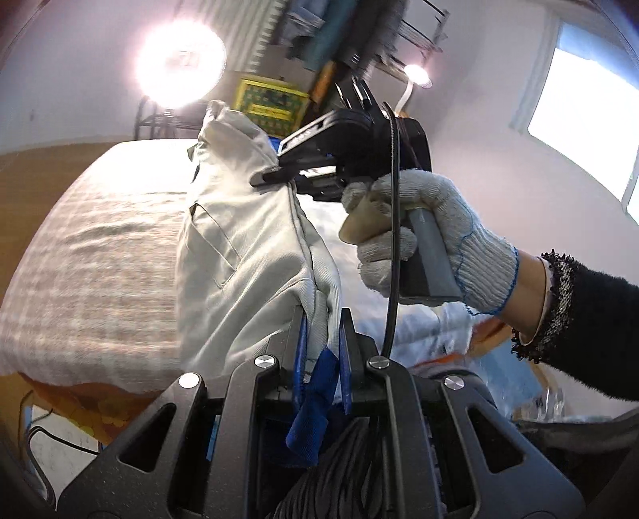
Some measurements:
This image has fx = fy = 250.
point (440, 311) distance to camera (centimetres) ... 33.7
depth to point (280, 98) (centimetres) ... 103.9
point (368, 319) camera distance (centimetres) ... 27.0
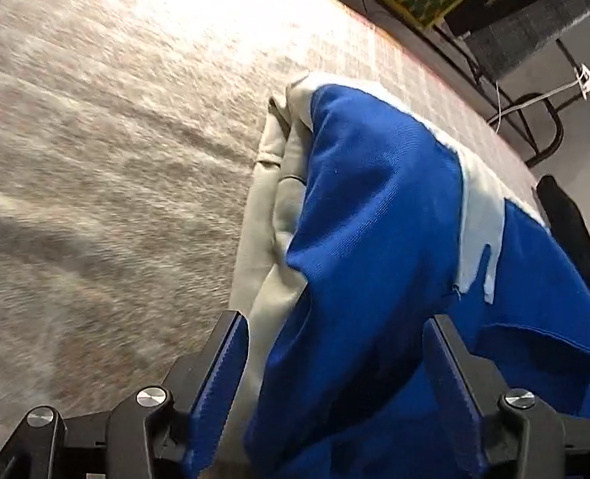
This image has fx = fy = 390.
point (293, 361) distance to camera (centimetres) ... 14.2
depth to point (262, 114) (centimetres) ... 28.2
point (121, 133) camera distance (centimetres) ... 20.5
